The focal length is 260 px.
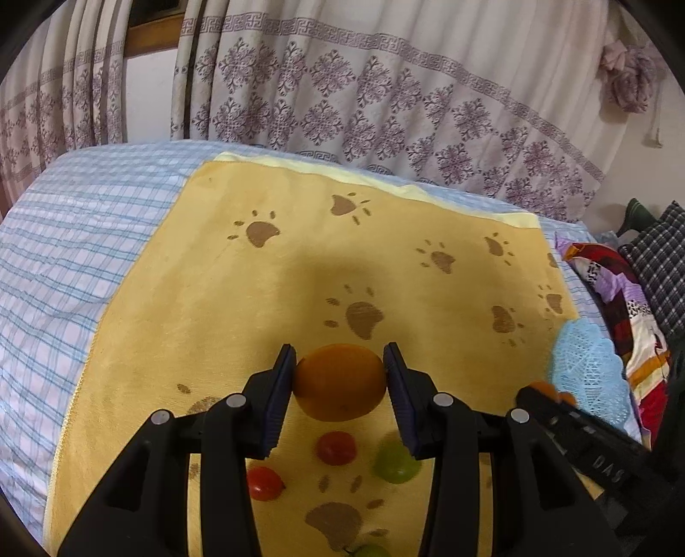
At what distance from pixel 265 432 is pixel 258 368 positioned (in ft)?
0.448

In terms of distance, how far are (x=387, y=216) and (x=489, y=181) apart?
643 mm

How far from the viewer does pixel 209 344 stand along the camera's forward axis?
0.195 m

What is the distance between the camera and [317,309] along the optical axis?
248mm

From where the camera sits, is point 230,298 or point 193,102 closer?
point 230,298

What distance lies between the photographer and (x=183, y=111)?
18.79 inches

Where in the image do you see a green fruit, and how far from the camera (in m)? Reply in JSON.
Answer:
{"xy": [396, 463], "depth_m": 0.152}

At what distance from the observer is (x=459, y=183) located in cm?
72.2

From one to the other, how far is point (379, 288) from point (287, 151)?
554 mm

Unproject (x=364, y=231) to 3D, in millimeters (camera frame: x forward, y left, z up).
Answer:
(337, -33, 67)

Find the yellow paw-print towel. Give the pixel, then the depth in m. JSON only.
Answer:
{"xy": [266, 291], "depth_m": 0.246}

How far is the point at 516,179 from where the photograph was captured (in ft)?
2.385

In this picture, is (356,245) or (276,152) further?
(276,152)

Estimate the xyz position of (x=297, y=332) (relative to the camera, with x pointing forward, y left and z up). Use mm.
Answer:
(226, 37, -43)

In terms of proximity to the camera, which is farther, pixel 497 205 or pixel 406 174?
pixel 406 174

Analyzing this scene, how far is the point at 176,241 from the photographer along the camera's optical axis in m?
0.258

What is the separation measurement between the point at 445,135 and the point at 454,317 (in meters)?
0.645

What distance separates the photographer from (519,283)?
1.139ft

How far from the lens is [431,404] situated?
7.4cm
